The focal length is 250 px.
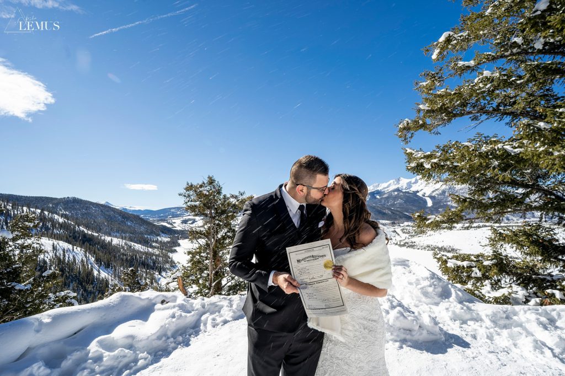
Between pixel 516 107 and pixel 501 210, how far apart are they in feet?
11.1

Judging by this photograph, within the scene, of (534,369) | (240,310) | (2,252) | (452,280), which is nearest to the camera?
(534,369)

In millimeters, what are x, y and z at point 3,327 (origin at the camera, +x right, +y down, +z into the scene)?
(-3936, 1974, 3471)

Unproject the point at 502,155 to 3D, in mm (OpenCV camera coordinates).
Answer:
(5140, -753, 5734)

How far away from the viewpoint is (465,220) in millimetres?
7652

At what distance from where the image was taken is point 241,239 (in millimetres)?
2125

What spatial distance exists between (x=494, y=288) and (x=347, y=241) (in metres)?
9.65

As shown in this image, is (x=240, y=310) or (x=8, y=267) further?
(x=8, y=267)

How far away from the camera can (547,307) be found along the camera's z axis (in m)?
5.22

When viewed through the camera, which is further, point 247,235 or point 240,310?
point 240,310

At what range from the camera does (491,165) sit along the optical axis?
5.93m

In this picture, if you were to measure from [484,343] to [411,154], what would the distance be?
510cm

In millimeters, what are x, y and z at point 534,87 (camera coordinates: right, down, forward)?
(5573, -2223, 5430)

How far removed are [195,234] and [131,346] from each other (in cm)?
1219

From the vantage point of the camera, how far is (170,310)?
17.2ft

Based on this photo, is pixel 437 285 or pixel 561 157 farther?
pixel 437 285

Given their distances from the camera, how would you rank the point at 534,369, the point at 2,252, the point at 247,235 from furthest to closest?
the point at 2,252 → the point at 534,369 → the point at 247,235

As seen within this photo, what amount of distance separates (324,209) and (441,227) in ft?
23.8

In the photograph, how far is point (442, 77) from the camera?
6.90 meters

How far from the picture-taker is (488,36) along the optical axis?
19.8ft

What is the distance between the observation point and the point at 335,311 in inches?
72.0

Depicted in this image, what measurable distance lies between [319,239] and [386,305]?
13.0ft

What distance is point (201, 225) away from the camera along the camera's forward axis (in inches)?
640
